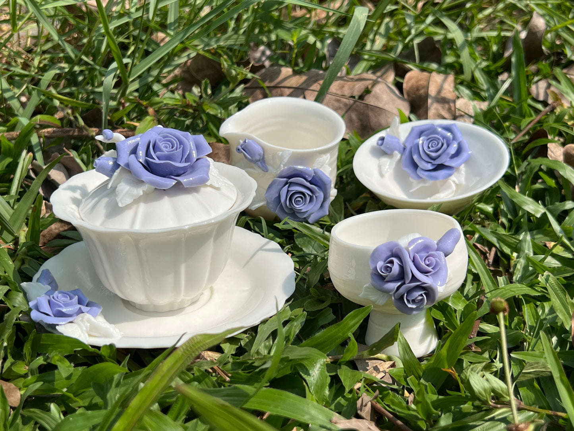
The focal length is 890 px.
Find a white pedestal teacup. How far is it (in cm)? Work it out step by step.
Location: (359, 270)
Opposite edges: (371, 212), (424, 355)
Span in pixels = √((424 − 371)² + (355 − 212)²) = 153 px
Physical span ≈ 7.7 cm
Distance = focal length × physical span ÷ span in pixels = 890 × 7.7 ÷ 153 = 44.8 cm
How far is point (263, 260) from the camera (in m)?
0.482
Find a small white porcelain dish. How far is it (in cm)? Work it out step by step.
Location: (207, 314)
Opposite edges: (35, 280), (292, 286)
Span in pixels = √((292 − 35)² + (286 − 280)²) = 257 px
Physical span ≈ 13.4 cm
Distance = focal length × physical span ÷ span in pixels = 890 × 13.4 ÷ 257 = 46.4 cm
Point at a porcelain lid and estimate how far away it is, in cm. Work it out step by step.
Location: (158, 207)
Opposite edges: (80, 214), (235, 200)
Span in pixels = √((235 − 80)² + (214 − 200)²) = 156 px
Physical span ≈ 7.4 cm
Distance = focal length × physical span ÷ span in pixels = 890 × 7.4 ÷ 156 = 42.2 cm
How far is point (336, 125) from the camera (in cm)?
55.7
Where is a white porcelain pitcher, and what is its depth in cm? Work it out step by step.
Location: (283, 142)
Opposite edges: (230, 153), (344, 129)
Span in pixels = √((344 − 230)² + (153 − 129)²) = 116 px
Physical span ≈ 7.4 cm
Distance = focal length × physical span ÷ span in pixels = 890 × 7.4 ÷ 116 = 56.8 cm
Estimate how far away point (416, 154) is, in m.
0.560
